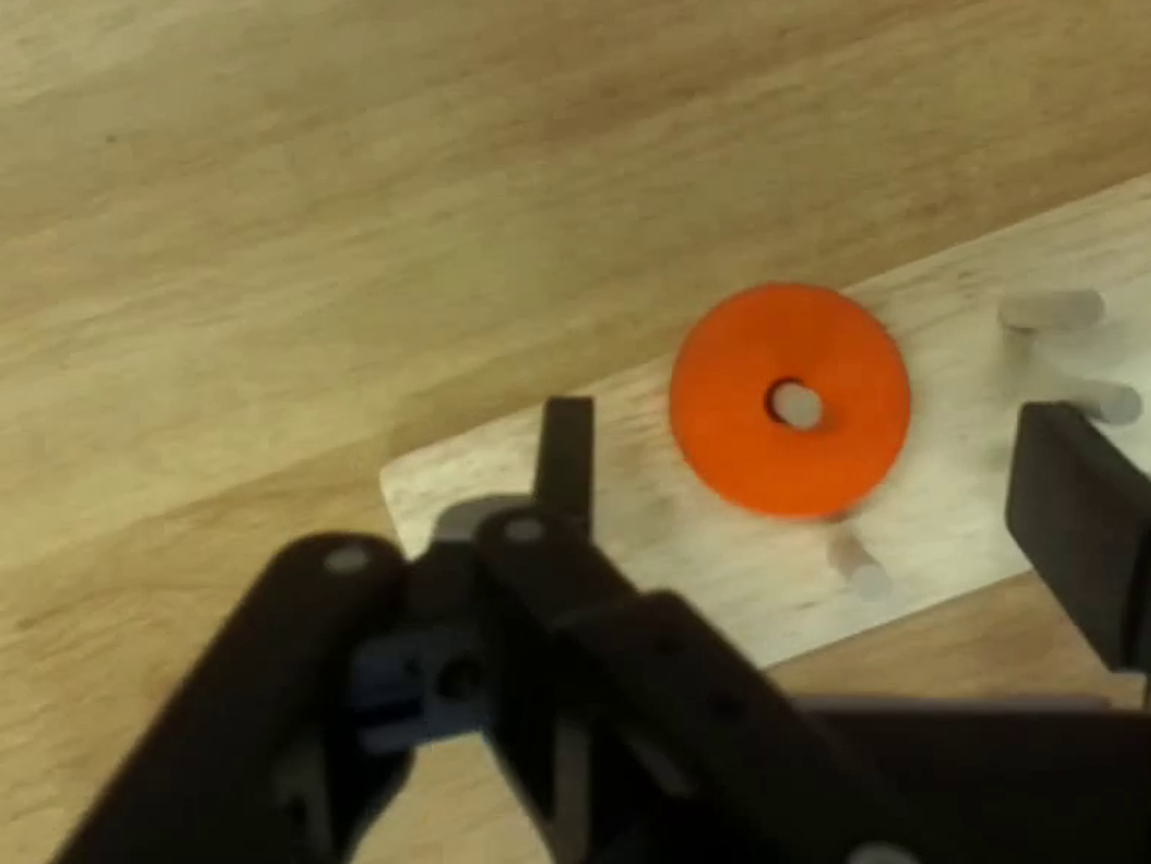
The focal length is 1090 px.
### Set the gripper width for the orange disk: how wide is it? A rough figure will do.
4 centimeters

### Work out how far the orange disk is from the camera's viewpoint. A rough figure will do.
18 centimeters

